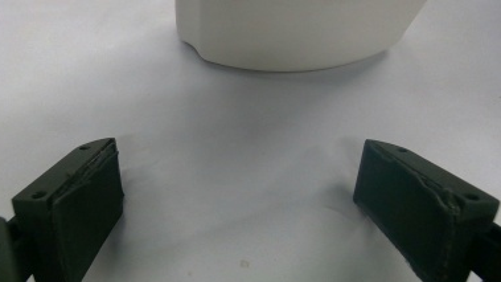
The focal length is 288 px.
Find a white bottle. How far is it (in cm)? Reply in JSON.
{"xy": [298, 33], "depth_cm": 10.8}
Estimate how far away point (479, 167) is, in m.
0.109
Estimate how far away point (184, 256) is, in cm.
9.4
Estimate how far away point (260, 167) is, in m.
0.108
